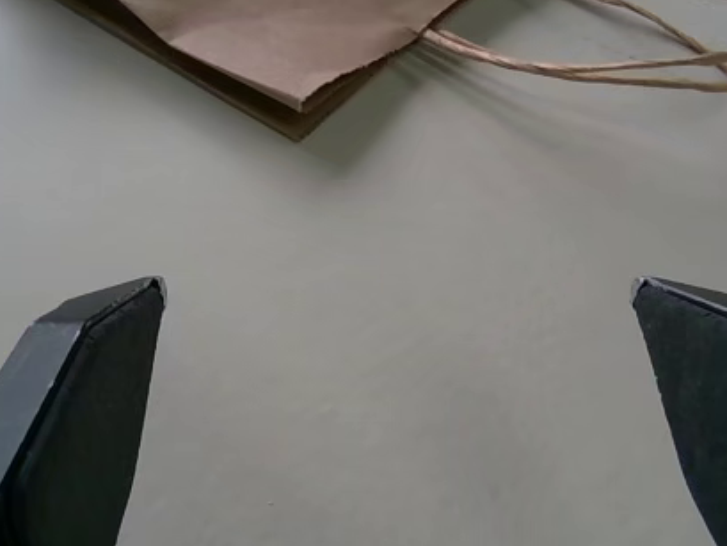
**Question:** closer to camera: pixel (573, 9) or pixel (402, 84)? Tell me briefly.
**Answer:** Pixel (402, 84), it seems.

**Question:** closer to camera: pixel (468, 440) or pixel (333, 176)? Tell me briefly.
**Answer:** Pixel (468, 440), it seems.

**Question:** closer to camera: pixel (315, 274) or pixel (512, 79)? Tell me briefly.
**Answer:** Pixel (315, 274), it seems.

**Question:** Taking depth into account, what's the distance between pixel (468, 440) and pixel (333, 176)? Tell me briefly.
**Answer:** Around 3.3 inches.

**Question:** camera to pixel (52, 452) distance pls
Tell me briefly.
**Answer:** About 2.6 inches.

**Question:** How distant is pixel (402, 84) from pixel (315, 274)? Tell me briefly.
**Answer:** Around 3.2 inches.

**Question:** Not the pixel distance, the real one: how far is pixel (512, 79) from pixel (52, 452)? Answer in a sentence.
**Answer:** It comes to 8.0 inches.

